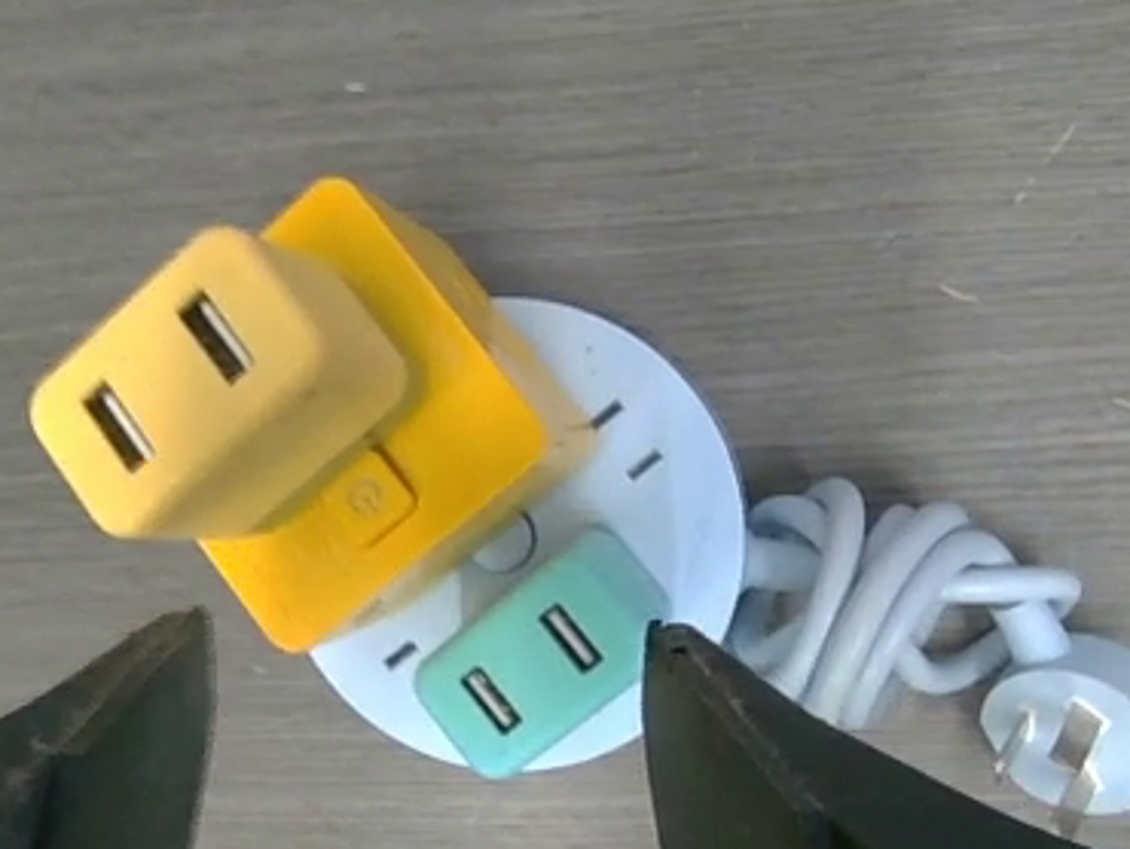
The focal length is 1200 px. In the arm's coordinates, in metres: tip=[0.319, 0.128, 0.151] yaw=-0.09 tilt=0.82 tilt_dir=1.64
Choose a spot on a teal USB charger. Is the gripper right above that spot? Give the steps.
Teal USB charger: pixel (554, 648)
Spot straight below the gripper: (479, 589)
Error right in the picture ~ 0.014 m
Error up in the picture ~ -0.010 m
Picture right, in the arm's axes = (cos(yaw), sin(yaw)) = (cos(-0.09), sin(-0.09)) = (0.996, -0.090)
Picture up, in the arm's axes = (-sin(yaw), cos(yaw)) = (0.090, 0.996)
Move = error right * picture right + error up * picture up = 0.014 * (0.996, -0.090) + (-0.010) * (0.090, 0.996) = (0.013, -0.011) m
New position = tip + move = (0.319, 0.128) + (0.013, -0.011) = (0.332, 0.117) m
Distance to move = sqrt(0.013**2 + (-0.011)**2) = 0.017 m
Lined up (within 0.02 m)? 0.017 < 0.02, so yes
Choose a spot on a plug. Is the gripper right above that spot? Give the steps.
Plug: pixel (1085, 725)
Spot straight below the gripper: (479, 589)
Error right in the picture ~ 0.118 m
Error up in the picture ~ -0.031 m
Picture right, in the arm's axes = (cos(yaw), sin(yaw)) = (cos(-0.09), sin(-0.09)) = (0.996, -0.090)
Picture up, in the arm's axes = (-sin(yaw), cos(yaw)) = (0.090, 0.996)
Move = error right * picture right + error up * picture up = 0.118 * (0.996, -0.090) + (-0.031) * (0.090, 0.996) = (0.115, -0.041) m
New position = tip + move = (0.319, 0.128) + (0.115, -0.041) = (0.434, 0.087) m
Distance to move = sqrt(0.115**2 + (-0.041)**2) = 0.122 m
Lined up (within 0.02 m)? 0.122 >= 0.02, so no
